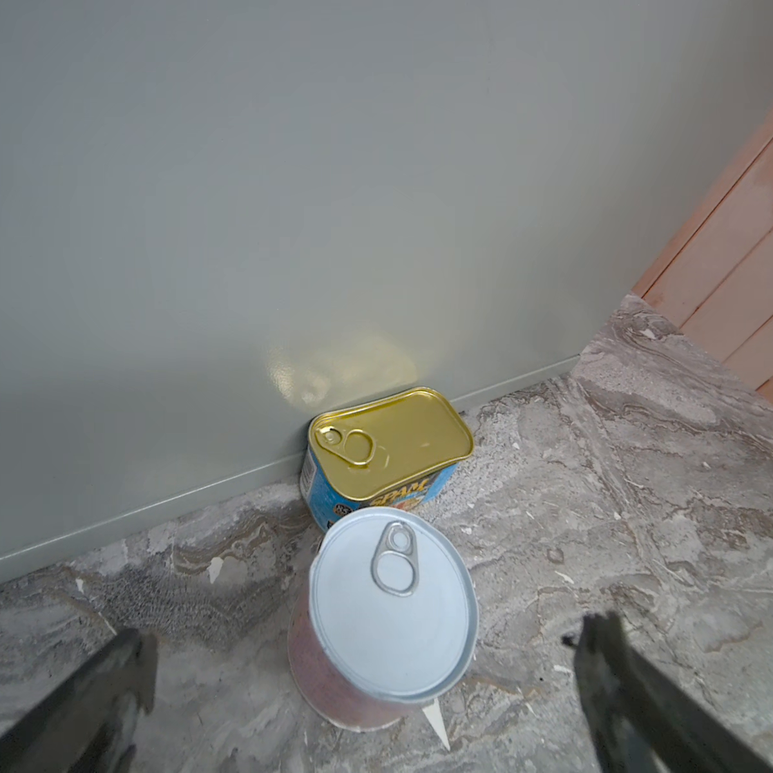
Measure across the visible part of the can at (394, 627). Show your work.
True size ≈ 7.4 cm
Endpoints: (302, 592), (472, 657)
Size in the image = √((472 − 302)² + (657 − 592)²) = 182 px
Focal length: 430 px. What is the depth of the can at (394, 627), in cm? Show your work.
Distance from the camera = focal length × true size / size in the image = 430 × 7.4 / 182 = 17.5 cm
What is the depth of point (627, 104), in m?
0.20
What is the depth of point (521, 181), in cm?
19.9
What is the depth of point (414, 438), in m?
0.26
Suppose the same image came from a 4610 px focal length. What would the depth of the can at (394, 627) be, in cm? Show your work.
Distance from the camera = focal length × true size / size in the image = 4610 × 7.4 / 182 = 187.4 cm
